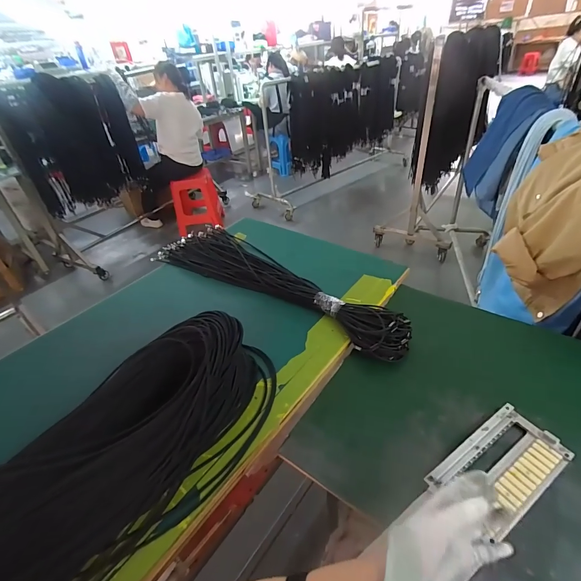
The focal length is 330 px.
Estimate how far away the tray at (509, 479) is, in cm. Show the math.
Endpoints: (507, 402), (431, 490)
Real size ~ 16.5 cm
Size in pixels = sqrt((507 - 431)**2 + (490 - 402)**2) = 116 px
Distance = focal length * real size / size in pixels = 330 * 16.5 / 116 = 46.9 cm
